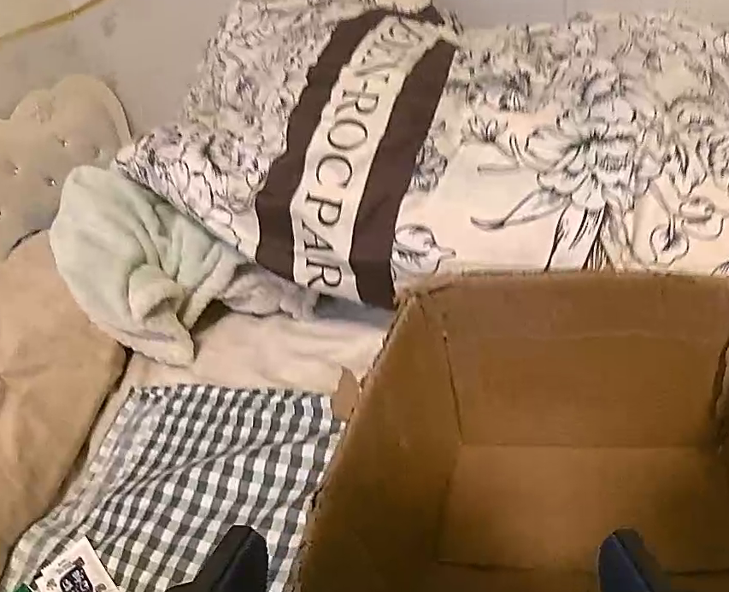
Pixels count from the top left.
1. Does the camera see pixel (140,214) from a shorter distance than pixel (631,524)? Format: JSON
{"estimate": false}
2. Does the camera see pixel (460,515) from a shorter distance than pixel (5,387)? Format: JSON
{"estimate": true}
3. Does the camera see pixel (206,430) from a shorter distance than pixel (490,363)? Format: JSON
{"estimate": false}
4. What distance is pixel (273,199) from the camera at? Measure in mm. Roughly is fine. Format: JSON
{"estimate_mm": 458}
